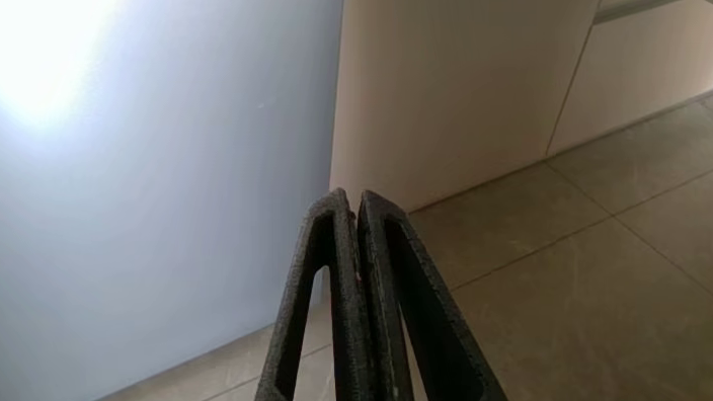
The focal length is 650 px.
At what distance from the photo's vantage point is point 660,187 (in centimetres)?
159.9

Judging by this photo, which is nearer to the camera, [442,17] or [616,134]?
[442,17]

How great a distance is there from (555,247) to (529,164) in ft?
0.67

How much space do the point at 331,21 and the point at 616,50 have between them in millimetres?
816

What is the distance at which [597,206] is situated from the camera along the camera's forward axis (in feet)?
5.03

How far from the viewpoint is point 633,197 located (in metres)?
1.57

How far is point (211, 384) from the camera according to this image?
112.2cm

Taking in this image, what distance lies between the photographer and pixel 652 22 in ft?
4.77

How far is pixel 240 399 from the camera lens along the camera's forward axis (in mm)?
1096

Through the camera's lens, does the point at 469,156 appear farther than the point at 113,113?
Yes

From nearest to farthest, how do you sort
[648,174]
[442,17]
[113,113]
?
[113,113] → [442,17] → [648,174]

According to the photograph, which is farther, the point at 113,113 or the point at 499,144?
the point at 499,144

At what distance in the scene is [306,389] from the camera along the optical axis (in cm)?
110.1

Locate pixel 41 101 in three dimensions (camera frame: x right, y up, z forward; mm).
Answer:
(-348, 109, 702)

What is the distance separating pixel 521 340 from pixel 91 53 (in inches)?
36.03

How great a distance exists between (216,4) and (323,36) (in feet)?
0.55

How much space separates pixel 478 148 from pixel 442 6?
0.37 meters

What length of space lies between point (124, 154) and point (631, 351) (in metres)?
0.98

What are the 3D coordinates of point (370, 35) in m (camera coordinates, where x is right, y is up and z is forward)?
(0.017, 0.253, 1.032)

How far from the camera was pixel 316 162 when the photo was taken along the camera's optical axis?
1.00m

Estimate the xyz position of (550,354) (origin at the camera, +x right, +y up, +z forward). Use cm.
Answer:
(35.4, -28.5, 124.0)

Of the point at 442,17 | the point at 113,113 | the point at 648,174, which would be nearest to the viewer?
the point at 113,113

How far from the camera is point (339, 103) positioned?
1.08 meters
